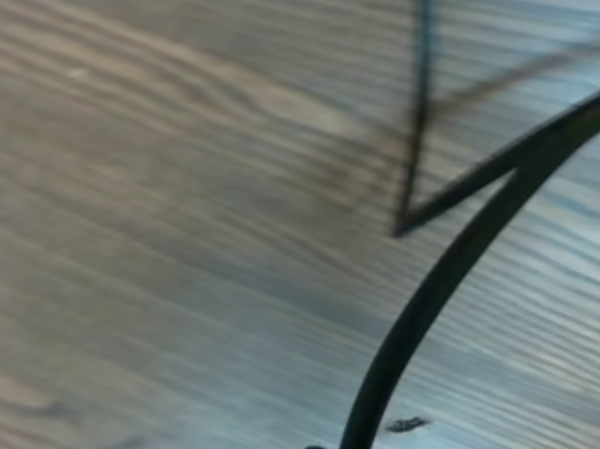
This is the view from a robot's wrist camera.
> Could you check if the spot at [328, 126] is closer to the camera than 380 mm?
Yes
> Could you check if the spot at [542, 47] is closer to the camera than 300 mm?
Yes
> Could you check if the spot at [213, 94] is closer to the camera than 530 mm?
Yes
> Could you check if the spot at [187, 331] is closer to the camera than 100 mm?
No
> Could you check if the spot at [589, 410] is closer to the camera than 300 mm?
Yes
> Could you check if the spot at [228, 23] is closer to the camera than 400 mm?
Yes
